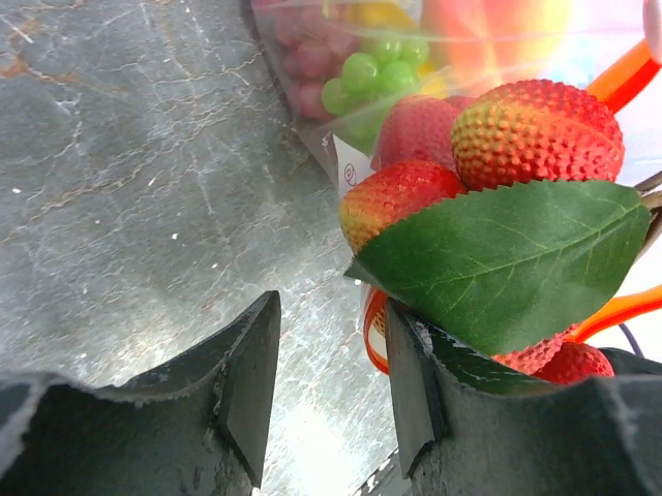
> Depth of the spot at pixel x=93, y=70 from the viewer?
around 16.7 centimetres
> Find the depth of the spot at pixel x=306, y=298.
around 25.4 centimetres
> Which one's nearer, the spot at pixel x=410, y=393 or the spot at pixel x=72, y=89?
the spot at pixel x=410, y=393
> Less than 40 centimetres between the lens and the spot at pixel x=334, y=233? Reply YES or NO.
YES
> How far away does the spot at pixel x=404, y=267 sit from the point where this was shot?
around 10.3 centimetres
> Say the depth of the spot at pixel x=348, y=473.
around 28.7 centimetres
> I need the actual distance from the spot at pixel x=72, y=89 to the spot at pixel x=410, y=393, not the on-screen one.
around 17.2 centimetres
